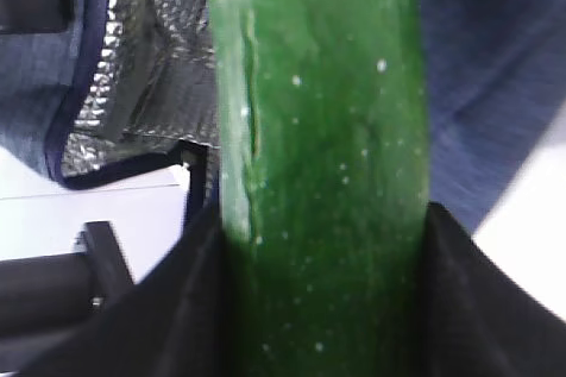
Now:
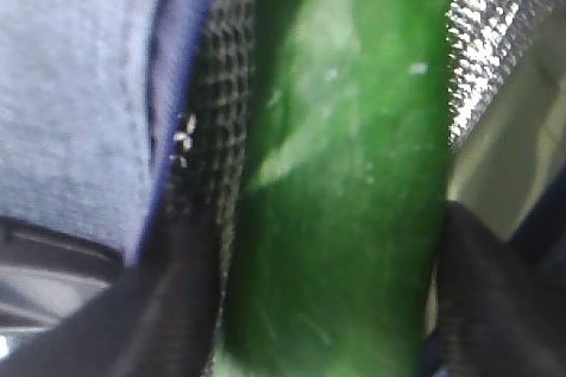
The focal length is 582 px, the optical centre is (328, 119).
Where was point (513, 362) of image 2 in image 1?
on the gripper
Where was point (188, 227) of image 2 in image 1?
on the gripper
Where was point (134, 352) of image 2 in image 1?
on the gripper
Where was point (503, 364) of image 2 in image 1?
on the gripper
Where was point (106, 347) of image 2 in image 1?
on the gripper
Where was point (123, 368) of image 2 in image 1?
on the gripper
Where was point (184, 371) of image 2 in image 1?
on the gripper
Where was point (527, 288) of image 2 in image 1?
on the gripper
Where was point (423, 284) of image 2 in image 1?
on the gripper
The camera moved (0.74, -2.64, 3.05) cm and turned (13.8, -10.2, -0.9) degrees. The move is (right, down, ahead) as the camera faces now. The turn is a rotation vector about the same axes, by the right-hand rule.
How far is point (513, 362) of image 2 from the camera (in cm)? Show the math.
In image 1: it moves with the camera, so can't triangulate
Depth ≈ 7.4 cm
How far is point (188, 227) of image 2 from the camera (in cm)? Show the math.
In image 1: it moves with the camera, so can't triangulate
Depth ≈ 10.3 cm
